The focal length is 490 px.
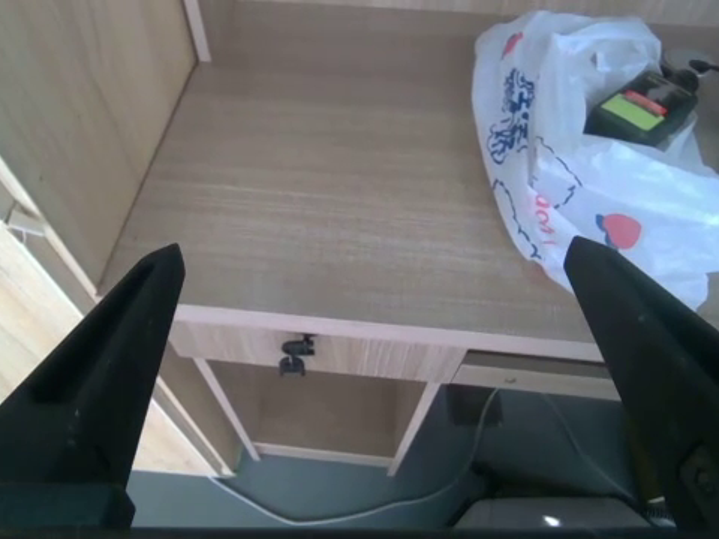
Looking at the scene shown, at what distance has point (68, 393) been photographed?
83 mm

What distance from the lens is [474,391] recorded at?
1.083 metres

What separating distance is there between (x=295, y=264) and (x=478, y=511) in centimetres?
76.4

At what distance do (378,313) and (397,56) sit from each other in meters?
0.350

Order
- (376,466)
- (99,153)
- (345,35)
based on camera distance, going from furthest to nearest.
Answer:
1. (376,466)
2. (345,35)
3. (99,153)

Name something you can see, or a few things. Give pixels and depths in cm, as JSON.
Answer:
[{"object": "bag", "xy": [596, 165], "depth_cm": 33.2}]

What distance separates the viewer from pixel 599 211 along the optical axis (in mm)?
345

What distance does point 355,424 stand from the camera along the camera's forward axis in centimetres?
91.7

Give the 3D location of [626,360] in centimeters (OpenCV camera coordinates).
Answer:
(5.4, 1.9, 10.5)

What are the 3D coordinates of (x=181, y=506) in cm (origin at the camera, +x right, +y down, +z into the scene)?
(-34.1, 45.6, 92.0)

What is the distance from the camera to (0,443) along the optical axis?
2.73 inches

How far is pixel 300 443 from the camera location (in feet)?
2.917

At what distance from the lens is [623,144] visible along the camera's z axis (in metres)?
0.322

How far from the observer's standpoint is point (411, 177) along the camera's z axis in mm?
478

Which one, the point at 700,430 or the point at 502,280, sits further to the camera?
the point at 502,280

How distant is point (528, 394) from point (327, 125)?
0.808 meters

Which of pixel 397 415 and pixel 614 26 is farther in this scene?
pixel 397 415

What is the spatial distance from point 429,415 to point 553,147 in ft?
2.626
